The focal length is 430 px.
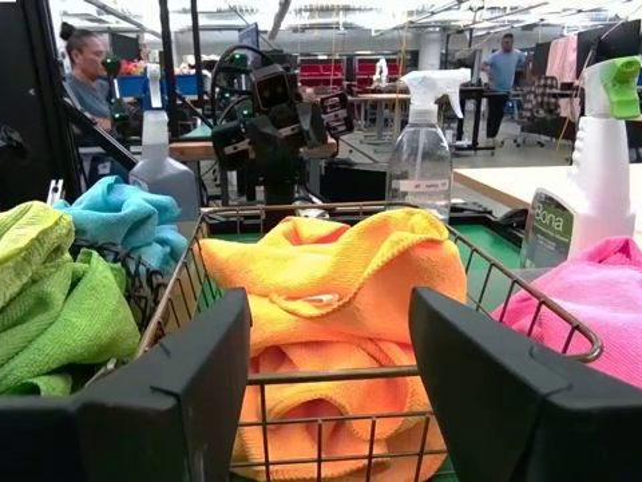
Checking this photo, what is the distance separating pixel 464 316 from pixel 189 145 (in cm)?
235.4

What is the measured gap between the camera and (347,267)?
0.309m

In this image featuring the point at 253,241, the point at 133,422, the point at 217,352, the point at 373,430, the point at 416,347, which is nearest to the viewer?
the point at 133,422

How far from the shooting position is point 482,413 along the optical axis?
0.250 feet

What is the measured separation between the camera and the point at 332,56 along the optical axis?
4.428 metres

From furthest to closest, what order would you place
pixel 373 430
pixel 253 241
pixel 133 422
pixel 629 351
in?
pixel 253 241, pixel 629 351, pixel 373 430, pixel 133 422

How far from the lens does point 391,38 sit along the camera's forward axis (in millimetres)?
4463

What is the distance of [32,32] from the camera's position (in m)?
0.630

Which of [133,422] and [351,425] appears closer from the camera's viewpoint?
[133,422]

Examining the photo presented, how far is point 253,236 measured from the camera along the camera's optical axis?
0.749 meters

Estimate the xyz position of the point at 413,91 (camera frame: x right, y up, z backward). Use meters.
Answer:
(0.109, 0.177, -0.522)

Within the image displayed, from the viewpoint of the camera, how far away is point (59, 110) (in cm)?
65.9

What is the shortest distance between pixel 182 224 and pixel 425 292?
1.929 feet

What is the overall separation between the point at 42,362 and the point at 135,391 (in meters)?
0.210

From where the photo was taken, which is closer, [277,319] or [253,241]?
[277,319]

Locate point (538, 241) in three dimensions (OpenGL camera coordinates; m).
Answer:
(0.241, -0.001, -0.503)

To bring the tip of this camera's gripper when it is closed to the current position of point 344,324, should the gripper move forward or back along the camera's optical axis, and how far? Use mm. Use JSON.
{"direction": "forward", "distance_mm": 168}

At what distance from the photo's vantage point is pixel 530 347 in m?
0.075

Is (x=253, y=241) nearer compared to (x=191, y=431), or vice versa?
(x=191, y=431)

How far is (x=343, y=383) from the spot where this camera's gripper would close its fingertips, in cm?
13.7

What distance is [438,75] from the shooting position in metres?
0.517

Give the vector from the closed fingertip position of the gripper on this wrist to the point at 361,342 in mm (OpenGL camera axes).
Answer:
(24, -47, -173)

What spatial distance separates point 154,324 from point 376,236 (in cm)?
16.6

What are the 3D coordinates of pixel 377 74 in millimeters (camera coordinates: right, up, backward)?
(585, 1743, -4587)

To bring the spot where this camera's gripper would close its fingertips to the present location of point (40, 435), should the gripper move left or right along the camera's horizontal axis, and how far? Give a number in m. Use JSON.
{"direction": "left", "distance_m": 0.025}

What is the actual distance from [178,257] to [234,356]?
43.0 centimetres
